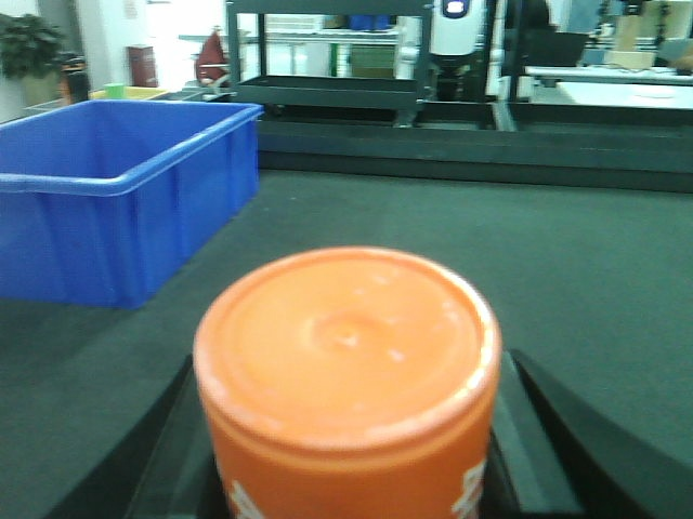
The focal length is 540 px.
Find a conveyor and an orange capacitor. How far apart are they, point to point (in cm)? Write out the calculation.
Conveyor: pixel (487, 271), depth ≈ 75.9 cm
Orange capacitor: pixel (347, 369), depth ≈ 8.2 cm
Gap across the image ≈ 20.0 cm
Depth gap = 75.9 - 8.2 = 67.7 cm
Total distance = √(gap across the image² + depth gap²) = √(20.0² + 67.7²) = 70.6 cm
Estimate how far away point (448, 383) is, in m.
0.08
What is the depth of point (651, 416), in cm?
49.5
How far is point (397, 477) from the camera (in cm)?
7.5
